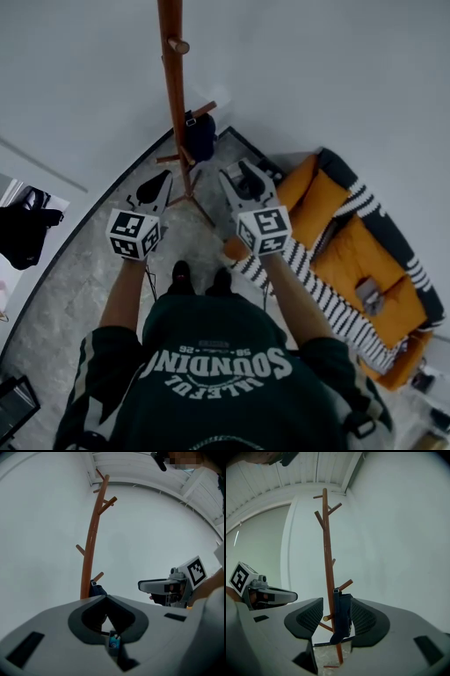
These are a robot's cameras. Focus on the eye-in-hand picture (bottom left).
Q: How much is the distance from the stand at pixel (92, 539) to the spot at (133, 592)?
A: Just about 0.737m.
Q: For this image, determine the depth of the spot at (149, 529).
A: It's 0.763m away.
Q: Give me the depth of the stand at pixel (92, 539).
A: Roughly 0.207m from the viewpoint.
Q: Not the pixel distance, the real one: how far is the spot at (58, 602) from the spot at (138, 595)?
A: Somewhere around 0.917m.
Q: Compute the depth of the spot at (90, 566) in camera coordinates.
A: Depth: 0.208m.
